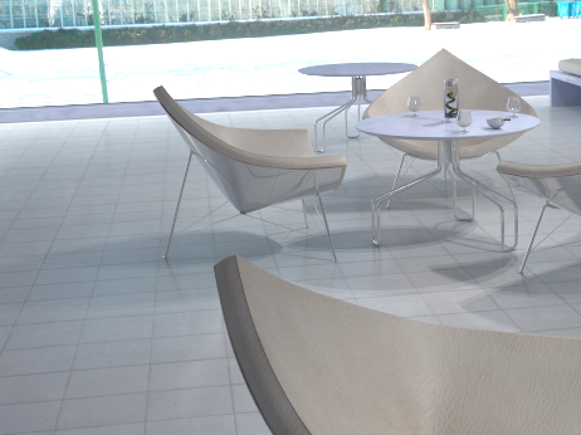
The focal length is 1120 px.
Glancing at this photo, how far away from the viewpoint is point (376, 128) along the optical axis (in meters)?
4.84

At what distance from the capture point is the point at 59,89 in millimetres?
11225

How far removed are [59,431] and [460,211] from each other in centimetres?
290

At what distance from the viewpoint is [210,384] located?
3448mm

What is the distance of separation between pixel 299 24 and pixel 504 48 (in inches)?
85.4

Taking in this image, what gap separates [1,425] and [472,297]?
1793 mm

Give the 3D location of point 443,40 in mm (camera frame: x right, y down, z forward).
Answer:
(1585, -1834, 11474)

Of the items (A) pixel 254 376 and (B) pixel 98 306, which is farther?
(B) pixel 98 306

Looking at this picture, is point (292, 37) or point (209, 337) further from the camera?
point (292, 37)

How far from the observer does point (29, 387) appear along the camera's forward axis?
350 cm

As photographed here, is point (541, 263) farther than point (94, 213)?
No

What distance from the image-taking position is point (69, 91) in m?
11.2

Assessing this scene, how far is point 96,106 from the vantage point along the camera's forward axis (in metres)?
9.69

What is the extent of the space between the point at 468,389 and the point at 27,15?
955 cm

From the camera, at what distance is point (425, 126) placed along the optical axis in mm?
4850

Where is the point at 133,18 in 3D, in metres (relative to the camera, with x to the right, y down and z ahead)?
(-1.54, -1.97, 11.14)

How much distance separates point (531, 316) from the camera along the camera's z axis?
154 inches

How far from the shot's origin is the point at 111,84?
11.3 metres

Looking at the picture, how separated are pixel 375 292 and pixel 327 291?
0.19 m

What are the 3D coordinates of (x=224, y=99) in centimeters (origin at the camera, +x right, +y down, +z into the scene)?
(-57, -102, 977)

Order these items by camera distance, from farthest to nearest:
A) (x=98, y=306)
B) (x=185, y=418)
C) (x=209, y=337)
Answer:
(x=98, y=306) > (x=209, y=337) > (x=185, y=418)

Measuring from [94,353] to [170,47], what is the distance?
7.78 metres

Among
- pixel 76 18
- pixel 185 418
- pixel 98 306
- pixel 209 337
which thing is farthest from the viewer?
pixel 76 18
